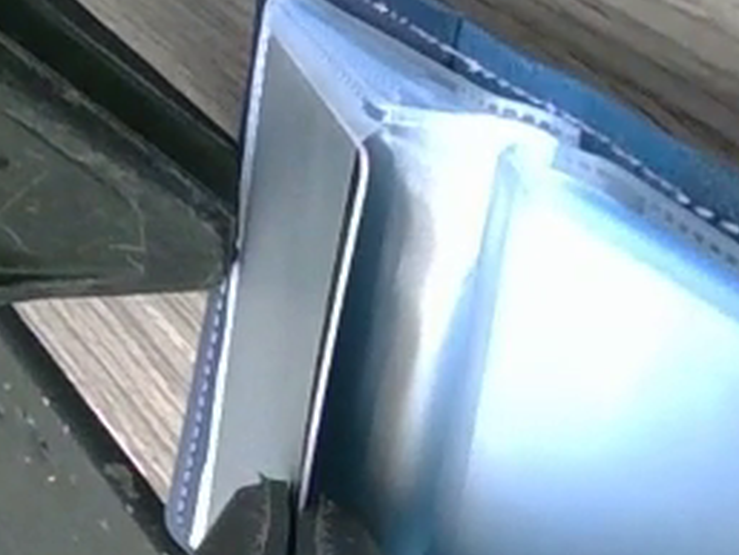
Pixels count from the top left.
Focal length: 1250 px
By my estimate, the point at column 582, row 127 is 0.13 m from the camera.
Measured from the camera, the closer of the point at column 263, row 358 and the point at column 677, row 35 is the point at column 677, row 35.
The point at column 12, row 47 appears at a camera distance of 0.16 m.
Taking depth into account, the point at column 450, row 61 and the point at column 582, row 127 are 0.02 m apart.
In camera coordinates, the point at column 450, row 61 has a depth of 0.15 m.
The camera depth at the point at column 524, row 50 is 0.15 m.
In camera coordinates, the point at column 300, row 332 has a depth of 0.15 m.
